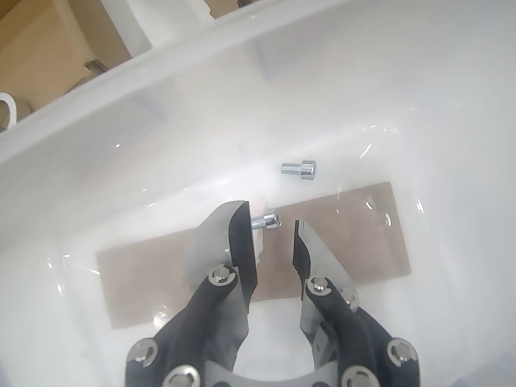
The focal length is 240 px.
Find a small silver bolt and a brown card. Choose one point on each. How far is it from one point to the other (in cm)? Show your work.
Small silver bolt: at (305, 168), depth ≈ 15.7 cm
Brown card: at (143, 280), depth ≈ 17.3 cm
Gap in the image plane ≈ 14.0 cm
Depth gap = 17.3 - 15.7 = 1.6 cm
Distance = √(gap in the image plane² + depth gap²) = √(14.0² + 1.6²) = 14.1 cm
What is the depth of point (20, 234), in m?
0.189
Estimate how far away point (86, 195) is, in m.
0.181
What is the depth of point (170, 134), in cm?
17.2
